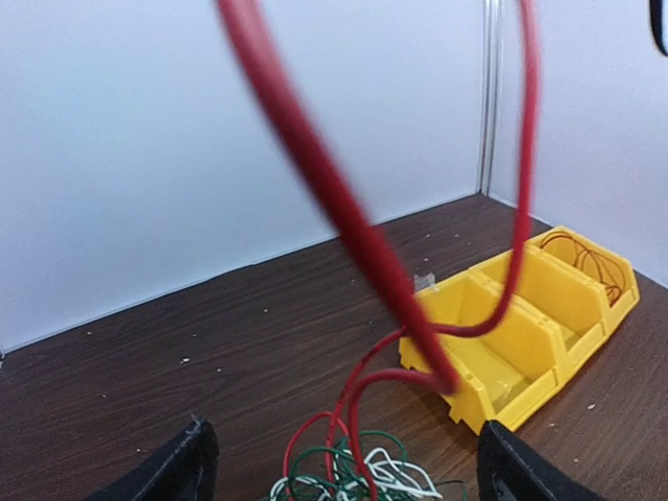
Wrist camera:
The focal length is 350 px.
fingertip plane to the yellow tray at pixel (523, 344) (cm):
22.0
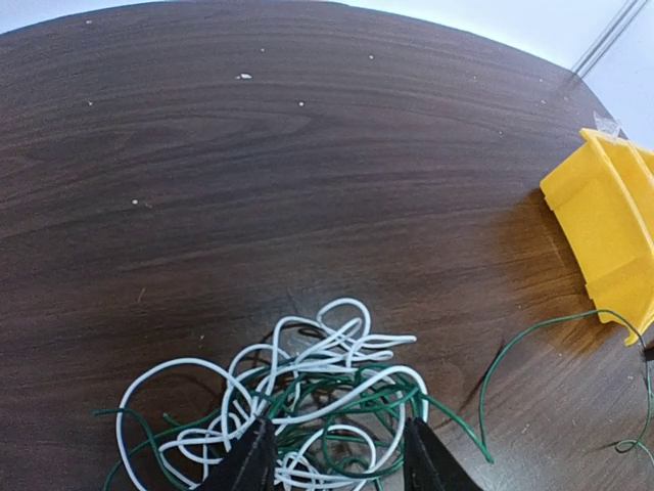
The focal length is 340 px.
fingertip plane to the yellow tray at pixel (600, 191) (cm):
16.7
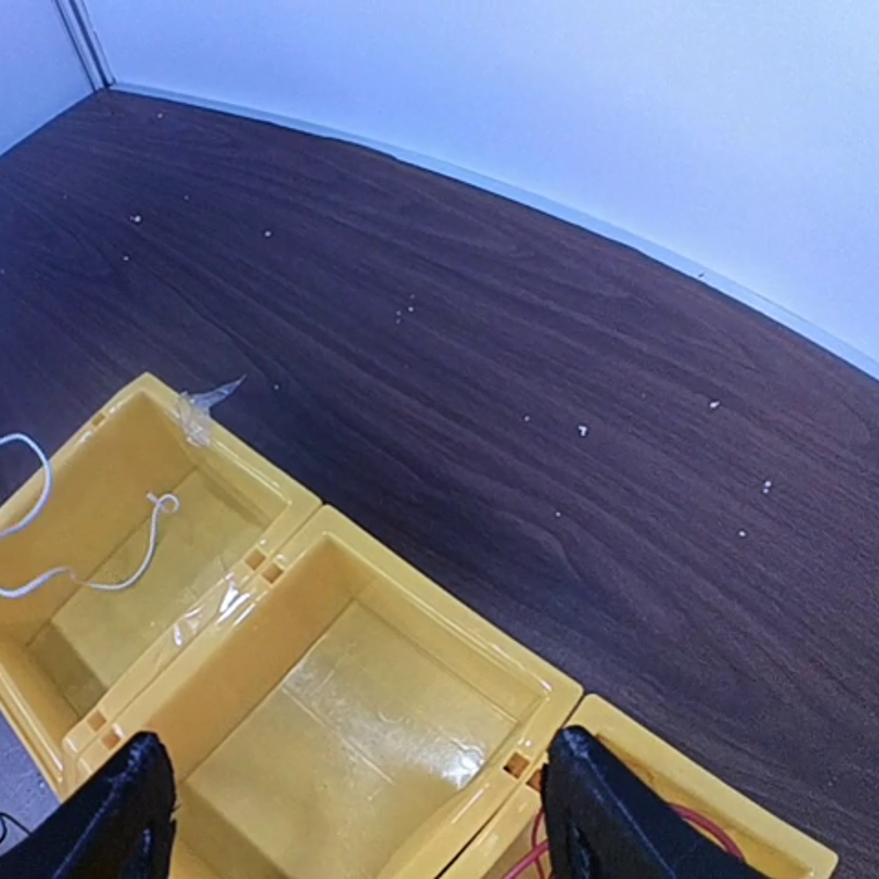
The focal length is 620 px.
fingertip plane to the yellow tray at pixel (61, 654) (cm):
16.0
